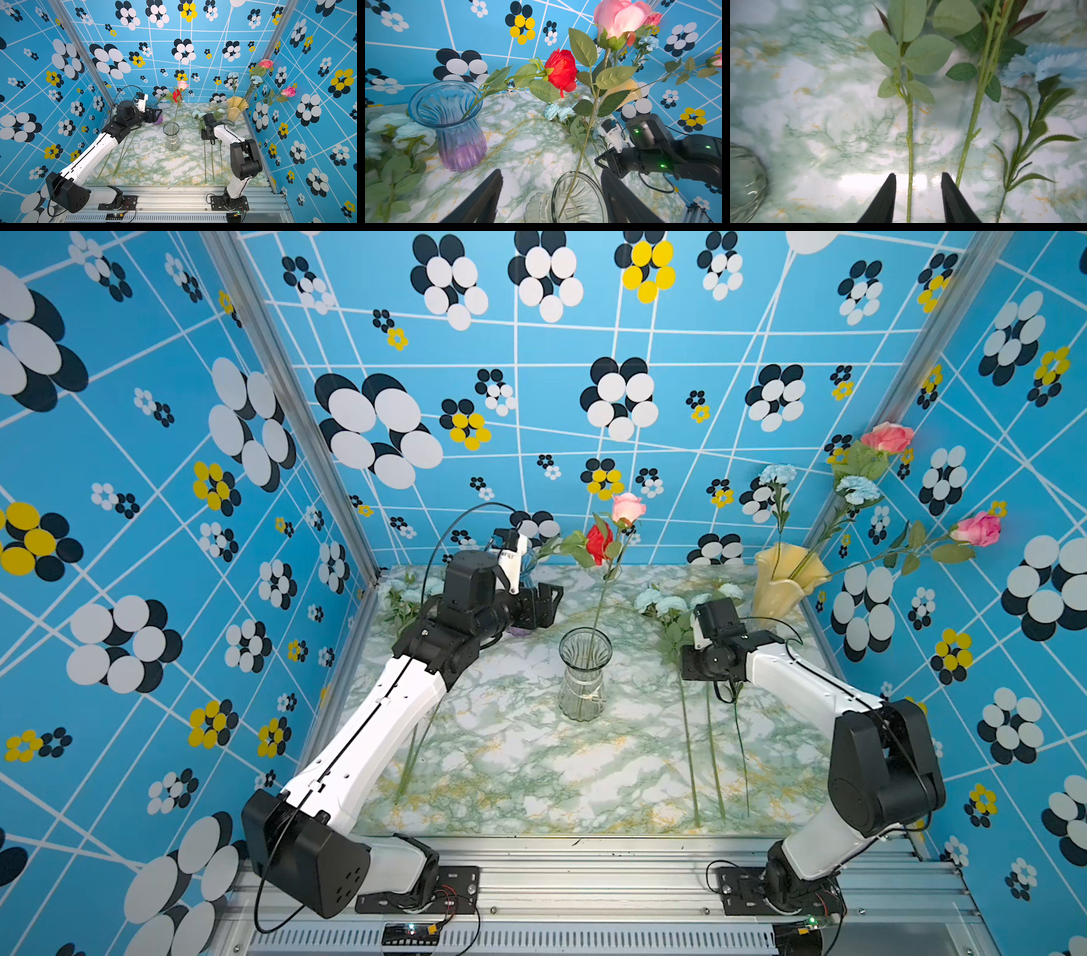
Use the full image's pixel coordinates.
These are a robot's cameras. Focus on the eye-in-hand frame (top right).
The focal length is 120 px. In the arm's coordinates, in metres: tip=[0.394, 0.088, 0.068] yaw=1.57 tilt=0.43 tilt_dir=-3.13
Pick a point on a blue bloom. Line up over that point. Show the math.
Blue bloom: at (1048, 64)
Spot straight below the gripper: (916, 151)
Offset right in the image ~ 0.108 m
Offset up in the image ~ 0.086 m
Image right, in the arm's axes = (cos(yaw), sin(yaw)) = (cos(1.57), sin(1.57)) = (0.001, 1.000)
Image up, in the arm's axes = (-sin(yaw), cos(yaw)) = (-1.000, 0.001)
Move = offset right * image right + offset up * image up = 0.108 * (0.001, 1.000) + 0.086 * (-1.000, 0.001) = (-0.086, 0.108) m
Target = tip + move = (0.394, 0.088) + (-0.086, 0.108) = (0.308, 0.196) m
Length of the move = sqrt((-0.086)**2 + 0.108**2) = 0.138 m
Already lined up (within 0.02 m)? 0.138 >= 0.02, so no
